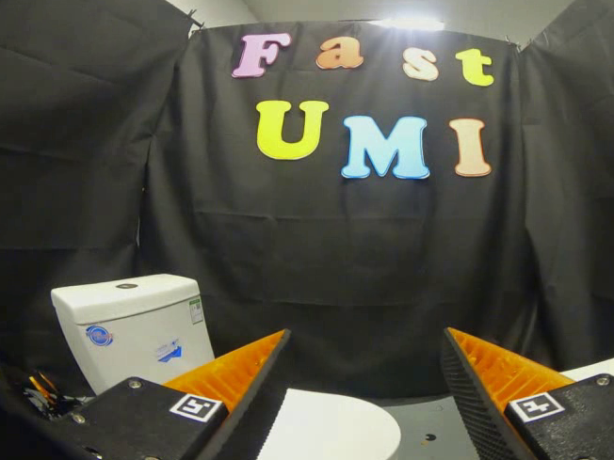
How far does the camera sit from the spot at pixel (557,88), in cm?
I'd say 81.9 centimetres.
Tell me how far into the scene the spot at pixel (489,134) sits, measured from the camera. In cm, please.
113.2 centimetres or so.
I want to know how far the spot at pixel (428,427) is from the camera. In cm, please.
The spot at pixel (428,427) sits about 85.7 centimetres away.
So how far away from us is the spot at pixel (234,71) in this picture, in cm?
Looks like 135.1 centimetres.
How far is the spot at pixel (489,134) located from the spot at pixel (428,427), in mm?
Roughly 1443 millimetres.
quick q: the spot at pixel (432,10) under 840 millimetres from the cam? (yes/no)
No
